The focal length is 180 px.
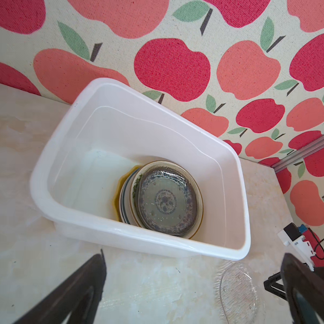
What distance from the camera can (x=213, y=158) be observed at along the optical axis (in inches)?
16.93

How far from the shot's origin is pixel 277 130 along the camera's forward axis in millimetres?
634

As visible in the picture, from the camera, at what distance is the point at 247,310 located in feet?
1.42

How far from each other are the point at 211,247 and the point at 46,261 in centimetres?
26.6

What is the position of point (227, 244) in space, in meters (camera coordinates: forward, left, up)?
(0.324, -0.124, -0.144)

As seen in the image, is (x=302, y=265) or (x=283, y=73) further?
(x=283, y=73)

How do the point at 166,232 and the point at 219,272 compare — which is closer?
the point at 166,232

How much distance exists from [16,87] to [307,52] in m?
0.68

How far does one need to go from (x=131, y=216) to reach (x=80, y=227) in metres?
0.15

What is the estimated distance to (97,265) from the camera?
0.10 meters

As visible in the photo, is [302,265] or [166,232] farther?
[166,232]

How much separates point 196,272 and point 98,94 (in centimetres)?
40.8

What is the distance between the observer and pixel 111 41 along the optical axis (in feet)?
1.22

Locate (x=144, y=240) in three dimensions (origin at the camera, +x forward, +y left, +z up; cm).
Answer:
(22.9, 1.9, -8.9)

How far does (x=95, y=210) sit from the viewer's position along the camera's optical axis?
1.289 ft

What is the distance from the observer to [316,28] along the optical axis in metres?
0.35

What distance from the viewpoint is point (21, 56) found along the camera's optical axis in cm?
39.3
